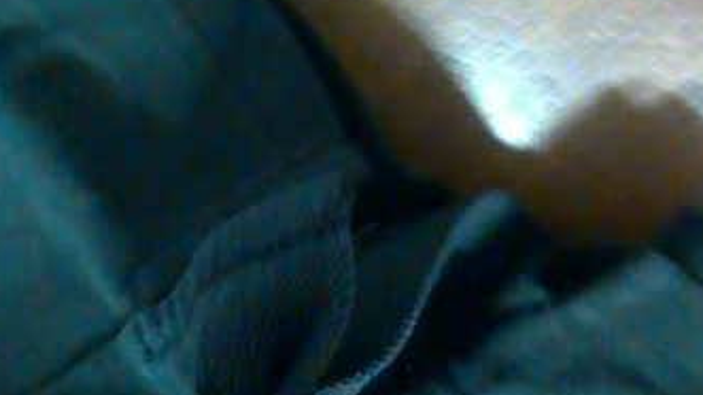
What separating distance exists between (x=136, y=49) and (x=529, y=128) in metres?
0.087

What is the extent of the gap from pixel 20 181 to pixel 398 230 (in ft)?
0.301

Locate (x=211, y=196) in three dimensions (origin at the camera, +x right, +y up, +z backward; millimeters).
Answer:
(-33, 0, -156)

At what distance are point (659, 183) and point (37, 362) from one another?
0.537 feet

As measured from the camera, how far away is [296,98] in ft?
0.491

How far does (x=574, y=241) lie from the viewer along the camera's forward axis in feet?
0.541

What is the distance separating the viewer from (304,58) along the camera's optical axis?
14.7cm

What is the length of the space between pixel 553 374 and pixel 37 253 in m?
0.124

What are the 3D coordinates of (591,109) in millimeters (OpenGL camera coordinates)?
(49, 19, -151)

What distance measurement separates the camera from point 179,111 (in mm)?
151

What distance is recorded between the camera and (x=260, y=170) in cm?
15.3

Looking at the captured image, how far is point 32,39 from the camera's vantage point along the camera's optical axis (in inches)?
5.73

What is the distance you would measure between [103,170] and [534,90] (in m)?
0.097

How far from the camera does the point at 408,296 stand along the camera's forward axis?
13.9 centimetres

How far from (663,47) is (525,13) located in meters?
0.028

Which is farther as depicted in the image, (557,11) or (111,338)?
(111,338)

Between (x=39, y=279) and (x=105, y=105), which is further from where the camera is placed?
(x=39, y=279)

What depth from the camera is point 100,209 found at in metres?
0.158

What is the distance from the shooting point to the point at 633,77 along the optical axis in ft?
0.485

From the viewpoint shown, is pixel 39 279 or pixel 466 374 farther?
pixel 39 279

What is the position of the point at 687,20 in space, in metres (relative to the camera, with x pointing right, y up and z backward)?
(0.064, 0.035, -0.142)
